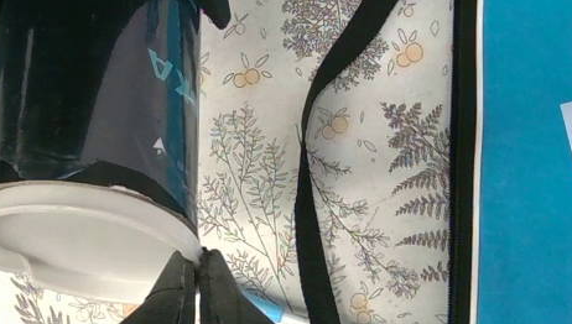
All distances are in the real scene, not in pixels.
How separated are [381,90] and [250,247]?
122 millimetres

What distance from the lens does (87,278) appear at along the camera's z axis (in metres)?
0.169

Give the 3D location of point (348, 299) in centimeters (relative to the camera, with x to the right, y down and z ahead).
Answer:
(3.6, 8.2, 32.3)

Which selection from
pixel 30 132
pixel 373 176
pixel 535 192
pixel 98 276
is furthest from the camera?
pixel 373 176

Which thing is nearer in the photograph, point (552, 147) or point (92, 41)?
point (92, 41)

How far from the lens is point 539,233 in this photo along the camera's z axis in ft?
0.966

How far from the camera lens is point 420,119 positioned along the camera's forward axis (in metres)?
0.330

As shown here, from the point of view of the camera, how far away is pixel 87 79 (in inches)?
5.27

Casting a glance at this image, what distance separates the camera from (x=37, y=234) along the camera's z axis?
0.476 ft

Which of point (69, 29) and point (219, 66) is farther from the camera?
point (219, 66)

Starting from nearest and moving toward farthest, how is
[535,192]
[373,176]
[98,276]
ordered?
1. [98,276]
2. [535,192]
3. [373,176]

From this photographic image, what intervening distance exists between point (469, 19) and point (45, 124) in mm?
250

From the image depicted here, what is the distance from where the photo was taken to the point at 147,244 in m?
0.148

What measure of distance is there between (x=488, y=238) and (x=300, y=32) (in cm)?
15.9

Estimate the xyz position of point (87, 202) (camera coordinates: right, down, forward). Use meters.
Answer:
(-0.046, 0.009, 0.118)

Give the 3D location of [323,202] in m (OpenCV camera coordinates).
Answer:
(0.021, 0.024, 0.329)

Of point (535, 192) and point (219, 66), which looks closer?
point (535, 192)

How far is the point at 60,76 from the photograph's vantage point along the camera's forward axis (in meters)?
0.133

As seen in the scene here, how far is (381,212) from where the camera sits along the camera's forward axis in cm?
32.6

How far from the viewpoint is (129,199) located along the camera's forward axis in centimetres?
12.3

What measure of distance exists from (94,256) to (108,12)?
73 mm

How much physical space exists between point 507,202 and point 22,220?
242 mm

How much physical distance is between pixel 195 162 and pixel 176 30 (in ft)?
0.135
